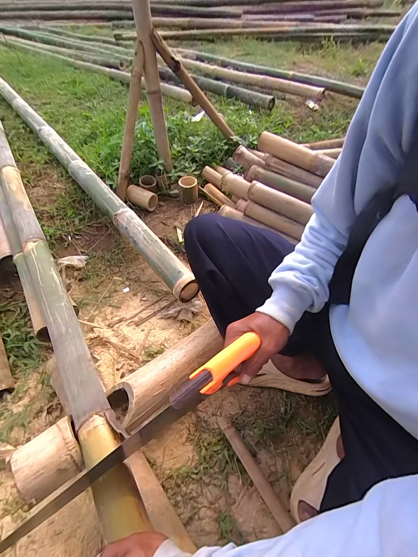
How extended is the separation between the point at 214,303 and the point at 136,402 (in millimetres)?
239

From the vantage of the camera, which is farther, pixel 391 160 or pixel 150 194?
pixel 150 194

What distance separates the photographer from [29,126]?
4.280 ft

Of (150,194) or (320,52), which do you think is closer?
(150,194)

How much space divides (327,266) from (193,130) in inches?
46.32

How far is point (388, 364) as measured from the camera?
276 mm

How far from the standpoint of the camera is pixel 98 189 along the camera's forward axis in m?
0.939

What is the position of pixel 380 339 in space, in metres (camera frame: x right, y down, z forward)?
(0.197, 0.071, 0.286)

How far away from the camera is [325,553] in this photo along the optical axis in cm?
21.9

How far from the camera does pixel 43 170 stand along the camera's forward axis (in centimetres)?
115.6

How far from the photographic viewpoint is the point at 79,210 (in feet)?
3.441

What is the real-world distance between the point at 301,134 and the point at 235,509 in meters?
1.638

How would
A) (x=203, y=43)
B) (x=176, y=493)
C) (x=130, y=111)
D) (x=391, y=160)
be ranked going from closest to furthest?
(x=391, y=160), (x=176, y=493), (x=130, y=111), (x=203, y=43)

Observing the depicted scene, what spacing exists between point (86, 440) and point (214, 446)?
27.3cm

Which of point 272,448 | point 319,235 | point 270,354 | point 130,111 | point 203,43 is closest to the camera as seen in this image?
point 270,354

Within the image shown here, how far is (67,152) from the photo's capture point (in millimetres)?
1082

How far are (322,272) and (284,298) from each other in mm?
68

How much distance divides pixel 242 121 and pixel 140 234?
0.964 meters

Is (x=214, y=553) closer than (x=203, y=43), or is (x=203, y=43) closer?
(x=214, y=553)

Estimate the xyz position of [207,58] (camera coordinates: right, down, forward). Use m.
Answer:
(-0.011, -1.631, 1.845)

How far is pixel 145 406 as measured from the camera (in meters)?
0.461

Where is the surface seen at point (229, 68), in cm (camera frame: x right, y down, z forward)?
(14.5, -152.5, 181.3)

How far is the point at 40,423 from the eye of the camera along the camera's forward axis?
553 millimetres
